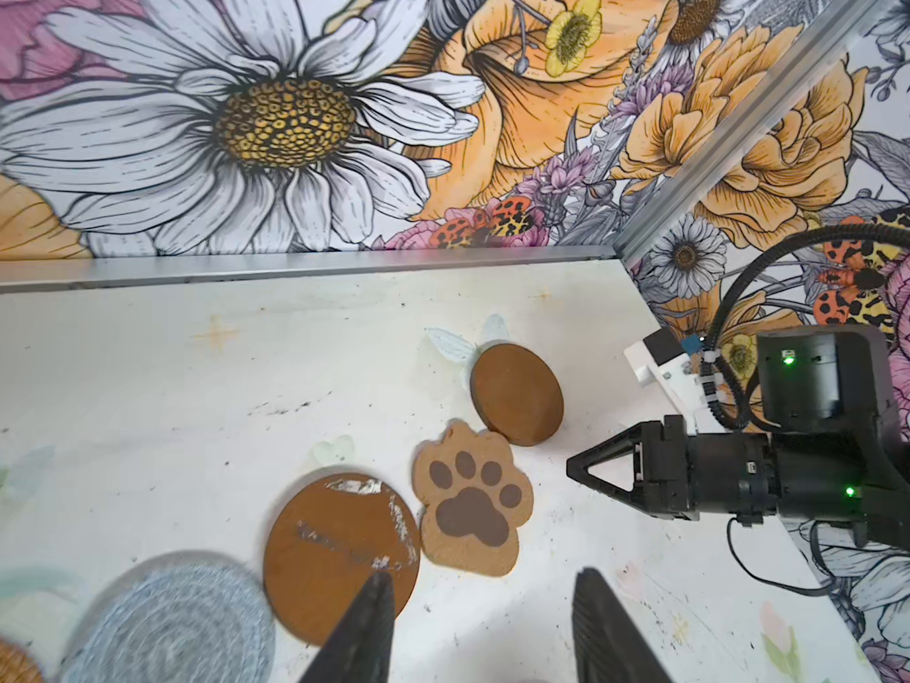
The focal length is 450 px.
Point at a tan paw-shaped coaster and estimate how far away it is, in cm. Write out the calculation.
Location: (472, 489)
Edge pixels: (453, 566), (487, 431)
Span in pixels = sqrt((487 - 453)**2 + (566 - 431)**2) = 139 px
Actual span ~ 11.8 cm
Depth = focal length * actual span / span in pixels = 450 * 11.8 / 139 = 38.2 cm
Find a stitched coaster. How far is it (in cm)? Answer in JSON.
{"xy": [168, 663], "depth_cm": 25.7}
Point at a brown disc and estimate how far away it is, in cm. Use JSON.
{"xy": [344, 531], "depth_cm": 33.0}
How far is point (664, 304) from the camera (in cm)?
76.0
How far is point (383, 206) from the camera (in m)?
0.473
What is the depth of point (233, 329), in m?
0.382
